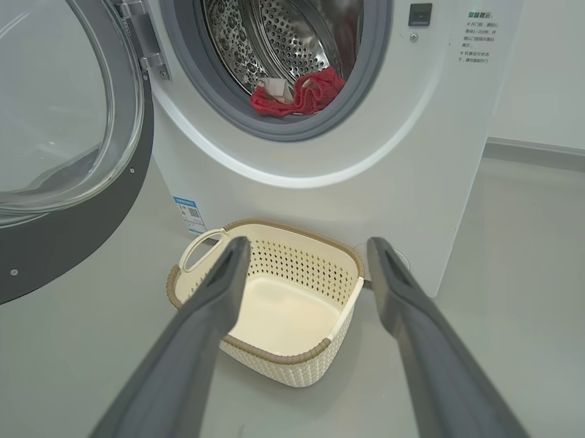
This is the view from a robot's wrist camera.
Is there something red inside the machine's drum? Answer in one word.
Yes
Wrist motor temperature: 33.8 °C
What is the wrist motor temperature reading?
The wrist motor temperature is 33.8 °C.
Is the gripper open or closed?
The gripper is open.
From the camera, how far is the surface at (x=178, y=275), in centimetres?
47.8
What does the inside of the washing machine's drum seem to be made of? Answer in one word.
Metal
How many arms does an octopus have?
Eight arms
